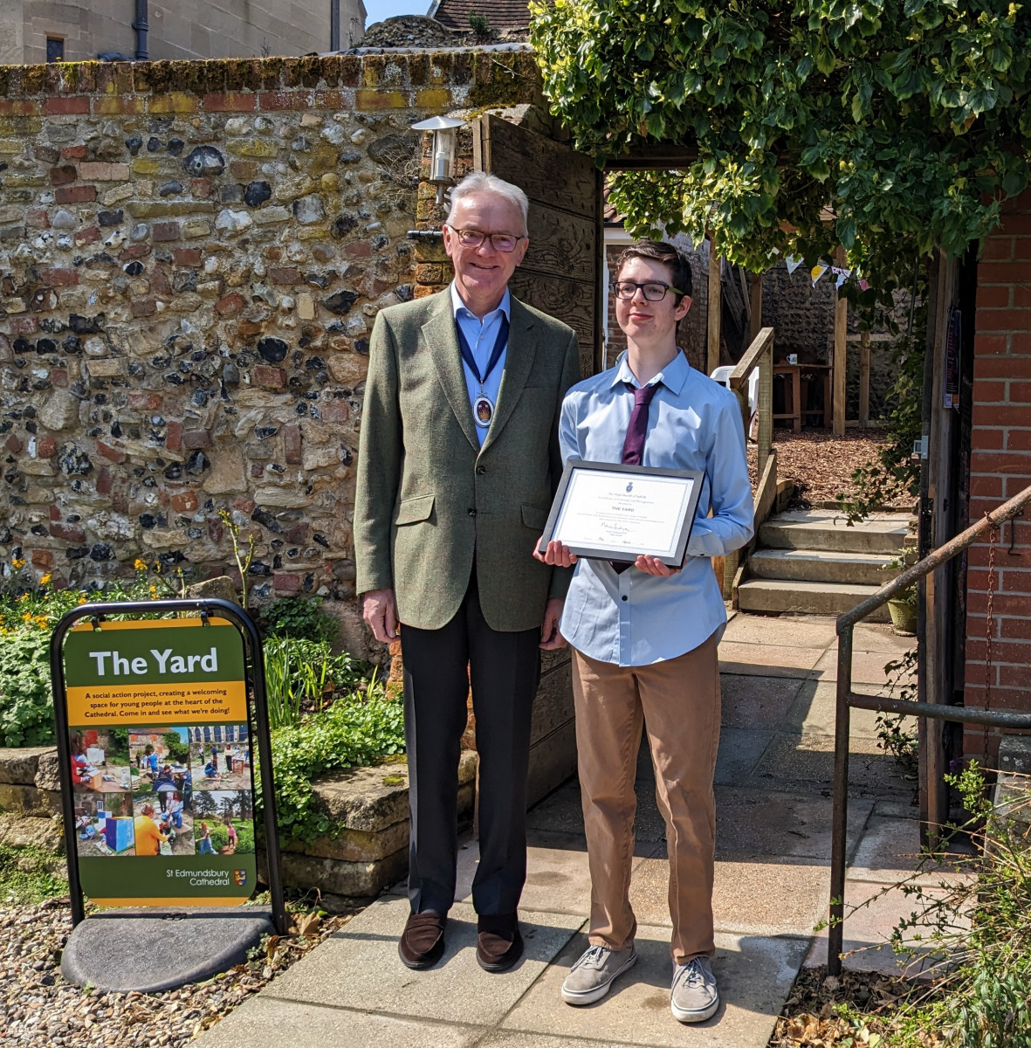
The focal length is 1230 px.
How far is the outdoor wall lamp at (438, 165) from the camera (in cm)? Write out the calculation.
Opposite edges: (453, 118), (438, 203)
True size: about 32.5 cm
Apparent size = sqrt((453 - 438)^2 + (203 - 118)^2) = 86 px
Depth = focal length * true size / apparent size = 1230 * 32.5 / 86 = 464.8 cm
